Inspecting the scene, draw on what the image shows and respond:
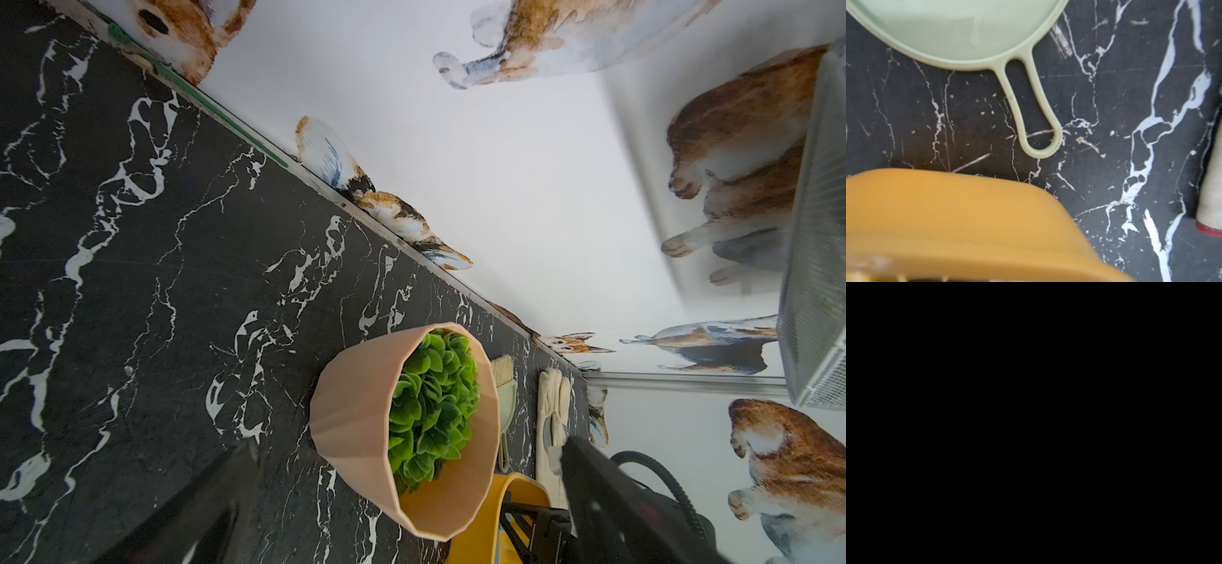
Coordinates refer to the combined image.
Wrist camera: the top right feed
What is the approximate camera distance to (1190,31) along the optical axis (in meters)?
0.096

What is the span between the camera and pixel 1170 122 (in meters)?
0.107

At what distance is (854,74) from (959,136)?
2.32 inches

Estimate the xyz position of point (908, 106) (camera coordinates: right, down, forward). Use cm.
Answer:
(-6.9, -1.8, 8.2)

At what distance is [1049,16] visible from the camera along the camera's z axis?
2.97 inches

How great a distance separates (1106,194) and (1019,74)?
0.093 meters

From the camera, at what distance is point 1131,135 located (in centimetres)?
10.5

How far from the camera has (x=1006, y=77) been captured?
0.283ft

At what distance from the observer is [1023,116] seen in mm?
92

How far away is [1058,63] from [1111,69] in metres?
0.031

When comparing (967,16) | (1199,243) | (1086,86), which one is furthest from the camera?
(1199,243)

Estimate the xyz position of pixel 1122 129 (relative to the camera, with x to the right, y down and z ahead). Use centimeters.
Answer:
(5.5, -0.7, 10.3)

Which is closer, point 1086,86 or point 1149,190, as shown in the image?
point 1086,86

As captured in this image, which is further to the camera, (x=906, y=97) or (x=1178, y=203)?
(x=1178, y=203)

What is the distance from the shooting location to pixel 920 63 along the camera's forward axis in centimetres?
7.9

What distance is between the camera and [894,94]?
0.262 ft
